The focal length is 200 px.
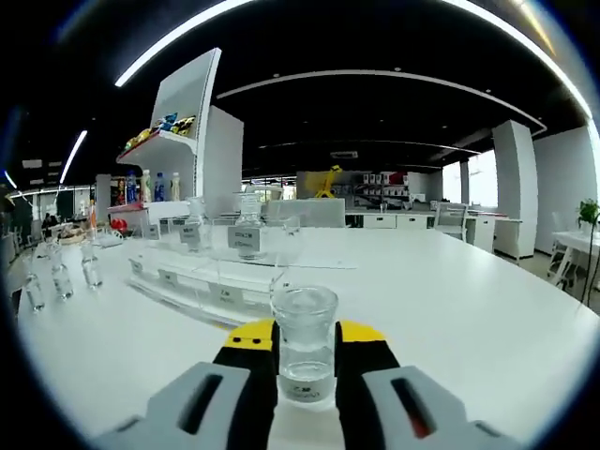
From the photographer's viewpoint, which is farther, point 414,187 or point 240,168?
point 414,187

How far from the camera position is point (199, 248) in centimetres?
27.0

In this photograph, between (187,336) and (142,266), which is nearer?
(187,336)

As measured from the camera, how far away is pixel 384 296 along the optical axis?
0.279 m

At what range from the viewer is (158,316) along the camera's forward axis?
19.1 centimetres

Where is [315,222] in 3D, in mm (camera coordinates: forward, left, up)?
(1129, -42, 21)

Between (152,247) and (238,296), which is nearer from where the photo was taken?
(238,296)

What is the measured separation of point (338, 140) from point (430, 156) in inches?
111.18

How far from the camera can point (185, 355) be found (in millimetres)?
137

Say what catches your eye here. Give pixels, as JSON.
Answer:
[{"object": "white table", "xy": [487, 328]}, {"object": "small clear glass reagent bottle", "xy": [304, 314]}, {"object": "clear acrylic reagent rack", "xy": [211, 276]}]

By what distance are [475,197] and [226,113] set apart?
6.081m

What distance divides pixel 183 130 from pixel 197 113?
0.147 m

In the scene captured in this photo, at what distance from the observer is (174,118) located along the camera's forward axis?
2.716 feet

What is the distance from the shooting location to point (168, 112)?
1.049 metres

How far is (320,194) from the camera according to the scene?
260.1 centimetres

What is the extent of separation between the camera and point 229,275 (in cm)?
23.0

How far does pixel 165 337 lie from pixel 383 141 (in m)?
5.387

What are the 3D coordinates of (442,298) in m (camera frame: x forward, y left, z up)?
(0.244, -0.211, -0.114)
